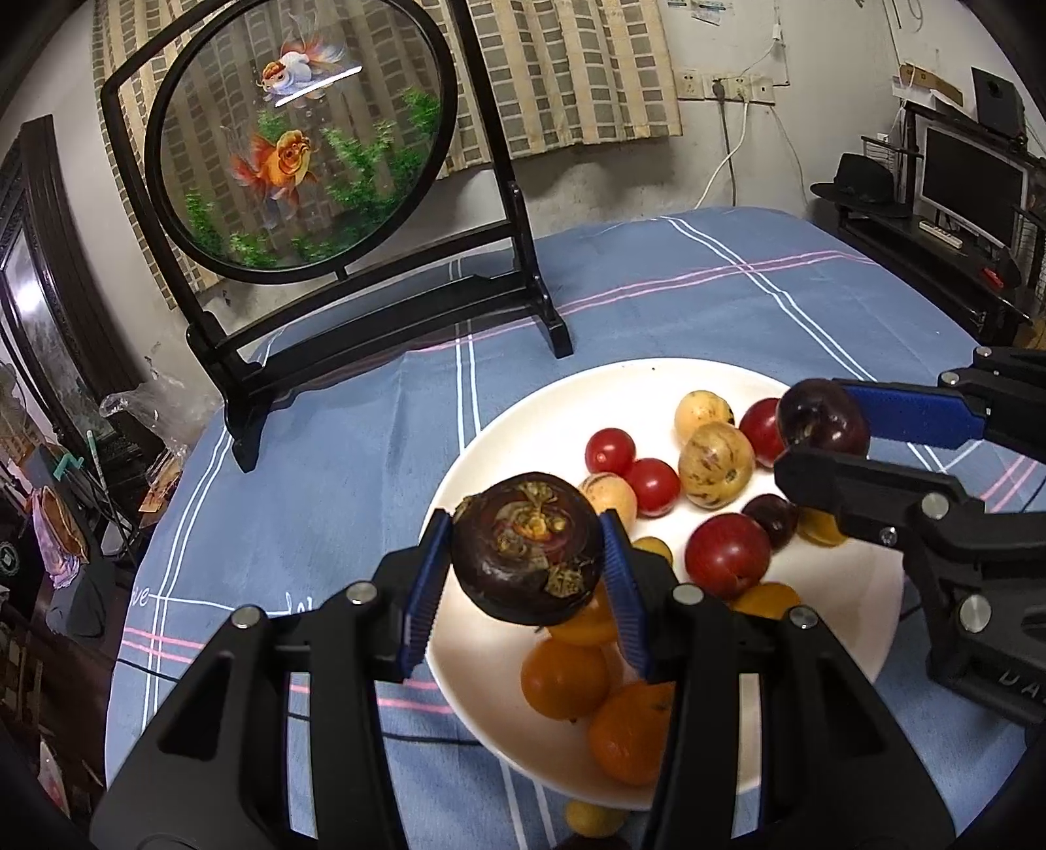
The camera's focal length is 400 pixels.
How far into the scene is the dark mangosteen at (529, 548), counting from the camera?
0.100 metres
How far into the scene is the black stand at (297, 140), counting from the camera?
0.241 metres
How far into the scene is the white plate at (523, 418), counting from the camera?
0.254 metres
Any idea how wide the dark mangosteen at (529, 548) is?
0.041 metres
